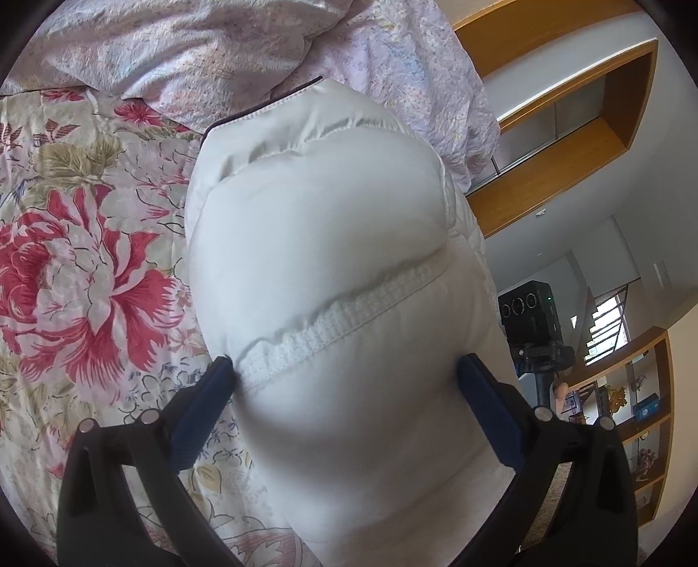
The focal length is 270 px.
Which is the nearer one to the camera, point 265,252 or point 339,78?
point 265,252

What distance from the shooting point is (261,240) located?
105mm

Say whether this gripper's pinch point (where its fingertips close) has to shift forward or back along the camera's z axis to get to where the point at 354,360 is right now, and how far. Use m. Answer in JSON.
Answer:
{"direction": "back", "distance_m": 0.036}

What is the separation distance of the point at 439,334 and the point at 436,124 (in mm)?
365

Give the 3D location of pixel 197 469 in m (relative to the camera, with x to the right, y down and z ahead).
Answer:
(-0.075, 0.092, 0.094)

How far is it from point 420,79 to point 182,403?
1.330 ft

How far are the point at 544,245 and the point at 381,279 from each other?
125.78 inches

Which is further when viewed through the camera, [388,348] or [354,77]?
[354,77]

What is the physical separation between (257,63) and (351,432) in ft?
0.940

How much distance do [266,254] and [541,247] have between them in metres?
3.236

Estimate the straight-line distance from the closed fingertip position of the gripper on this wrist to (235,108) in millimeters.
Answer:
229

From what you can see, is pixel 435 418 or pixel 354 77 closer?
pixel 435 418

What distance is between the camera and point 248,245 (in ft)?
0.347

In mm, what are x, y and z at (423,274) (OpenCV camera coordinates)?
(33, -4, 112)

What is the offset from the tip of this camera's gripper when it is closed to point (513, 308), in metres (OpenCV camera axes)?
(0.202, -0.006, 0.149)

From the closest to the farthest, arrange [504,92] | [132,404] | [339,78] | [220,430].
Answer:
[132,404]
[220,430]
[339,78]
[504,92]

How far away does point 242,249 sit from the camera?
10.6 centimetres

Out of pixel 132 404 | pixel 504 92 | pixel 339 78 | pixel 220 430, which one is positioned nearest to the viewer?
pixel 132 404

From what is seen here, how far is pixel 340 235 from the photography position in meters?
0.105

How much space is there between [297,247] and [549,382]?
312 millimetres

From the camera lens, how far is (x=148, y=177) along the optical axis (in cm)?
13.8

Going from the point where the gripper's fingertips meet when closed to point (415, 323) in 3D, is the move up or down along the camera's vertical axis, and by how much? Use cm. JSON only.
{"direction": "up", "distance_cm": 1.9}

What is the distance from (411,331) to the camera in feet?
0.339

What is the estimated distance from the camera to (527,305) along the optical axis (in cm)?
25.7

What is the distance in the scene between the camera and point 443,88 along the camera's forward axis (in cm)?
30.7

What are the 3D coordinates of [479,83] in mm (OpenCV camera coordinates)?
(250, -381, 355)

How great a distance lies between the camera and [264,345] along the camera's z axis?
0.319 feet
